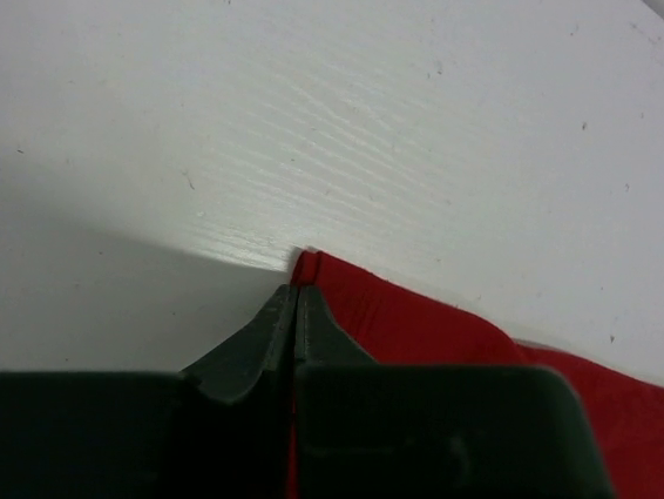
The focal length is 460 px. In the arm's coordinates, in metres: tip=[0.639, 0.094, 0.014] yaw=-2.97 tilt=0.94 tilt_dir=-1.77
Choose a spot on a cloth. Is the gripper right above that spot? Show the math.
Cloth: pixel (638, 418)
Spot straight below the gripper: (293, 295)
Error right in the picture ≈ 0.193 m
Error up in the picture ≈ -0.077 m
Picture right, in the arm's axes = (cos(yaw), sin(yaw)) = (cos(-2.97), sin(-2.97)) = (-0.985, -0.171)
Picture up, in the arm's axes = (-sin(yaw), cos(yaw)) = (0.171, -0.985)
Move = error right · picture right + error up · picture up = 0.193 · (-0.985, -0.171) + (-0.077) · (0.171, -0.985) = (-0.203, 0.043) m
Goal = tip + move = (0.639, 0.094) + (-0.203, 0.043) = (0.436, 0.137) m
Length of the move = √((-0.203)² + 0.043²) = 0.208 m
Lined up (within 0.02 m)? 0.208 ≥ 0.02, so no
